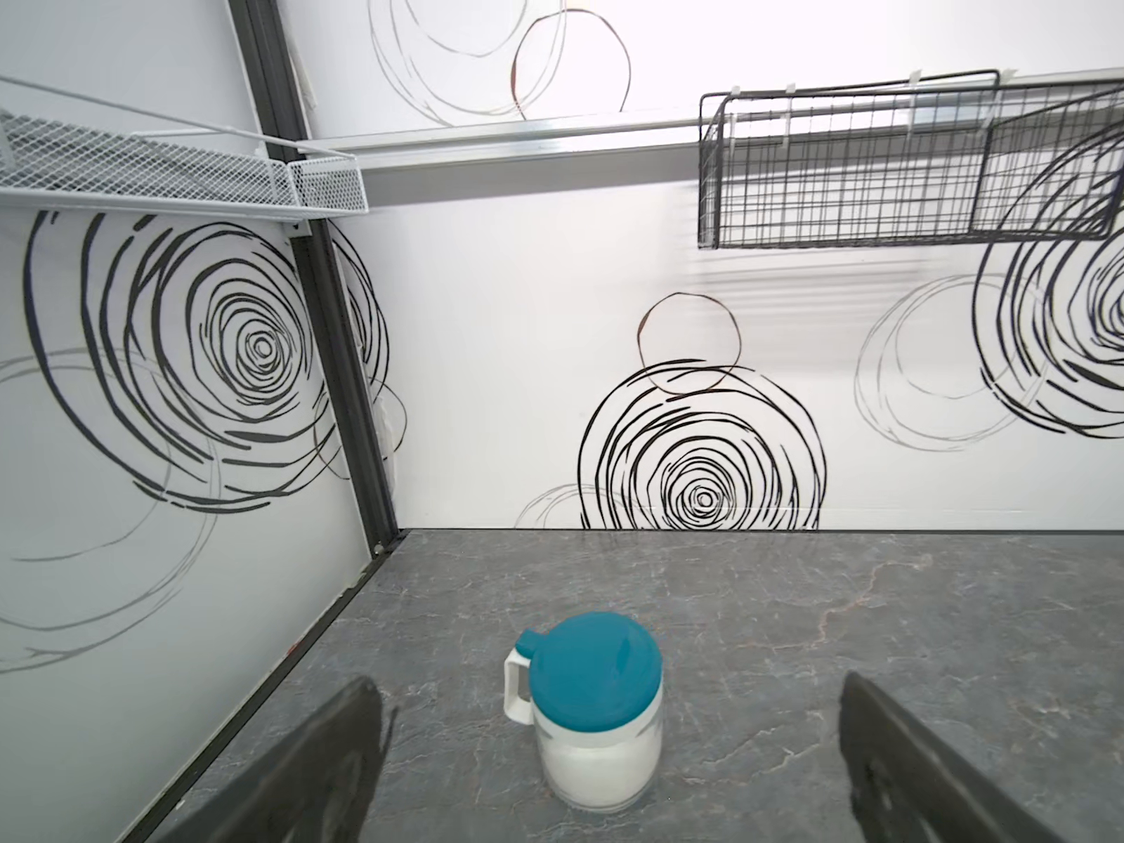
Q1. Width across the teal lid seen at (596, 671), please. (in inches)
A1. About 3 inches, judging by the image.

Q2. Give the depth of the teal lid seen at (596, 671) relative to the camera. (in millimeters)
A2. Approximately 293 millimeters.

